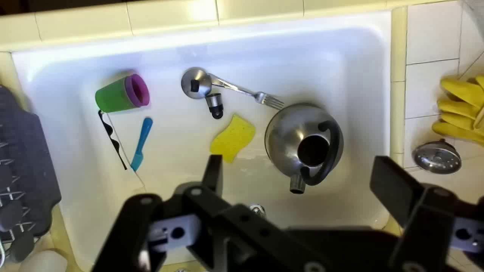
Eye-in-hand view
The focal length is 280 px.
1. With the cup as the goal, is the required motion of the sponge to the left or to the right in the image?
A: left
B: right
A
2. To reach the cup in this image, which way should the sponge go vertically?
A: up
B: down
A
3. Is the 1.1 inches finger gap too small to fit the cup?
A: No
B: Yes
B
